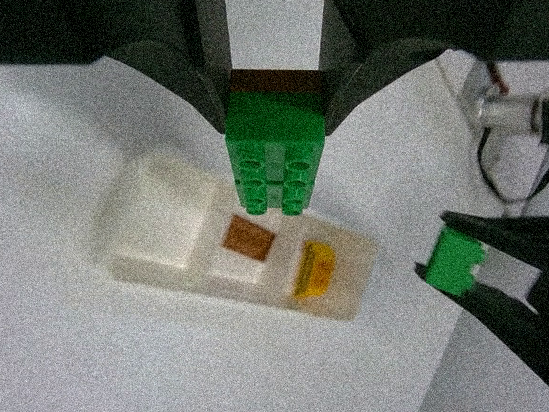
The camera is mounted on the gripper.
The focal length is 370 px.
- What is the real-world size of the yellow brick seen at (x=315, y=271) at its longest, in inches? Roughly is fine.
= 2
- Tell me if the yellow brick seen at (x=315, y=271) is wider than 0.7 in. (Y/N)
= Y
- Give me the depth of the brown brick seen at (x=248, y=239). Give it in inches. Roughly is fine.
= 14
